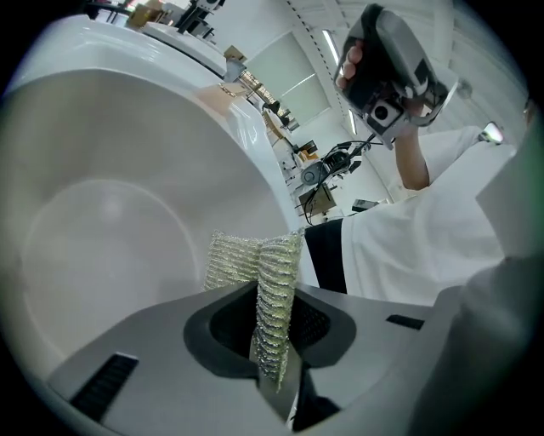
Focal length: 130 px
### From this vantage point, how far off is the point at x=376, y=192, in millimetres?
~3690 mm

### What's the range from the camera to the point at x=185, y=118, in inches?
~3.5 in

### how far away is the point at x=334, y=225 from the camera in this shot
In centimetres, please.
~30.5 cm

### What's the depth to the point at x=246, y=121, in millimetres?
~195 mm

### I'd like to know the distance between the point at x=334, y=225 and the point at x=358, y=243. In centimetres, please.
~7.8 cm

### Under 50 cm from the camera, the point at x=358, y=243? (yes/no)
yes

